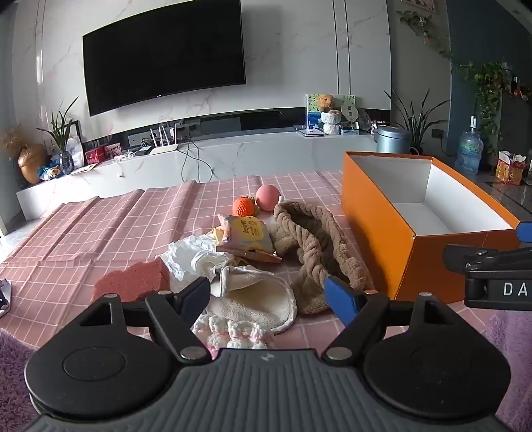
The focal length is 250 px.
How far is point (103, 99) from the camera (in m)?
1.373
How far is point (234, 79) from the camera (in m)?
1.459
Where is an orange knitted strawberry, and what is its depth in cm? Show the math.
Pixel: (242, 206)
Edge pixels: (232, 206), (254, 206)
Size in the image = 254 - 232 = 22 px
Actual size ≈ 4.2 cm
Distance from the camera = focal length · actual size / size in the image = 250 · 4.2 / 22 = 47.7 cm
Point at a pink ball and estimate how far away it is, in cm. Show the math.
Pixel: (266, 197)
Edge pixels: (262, 209), (271, 185)
Size in the image = √((271 - 262)² + (209 - 185)²) = 26 px
Actual size ≈ 5.3 cm
Distance from the camera = focal length · actual size / size in the image = 250 · 5.3 / 26 = 51.0 cm
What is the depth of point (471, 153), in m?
1.704
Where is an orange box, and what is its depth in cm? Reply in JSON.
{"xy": [405, 206], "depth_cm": 48.6}
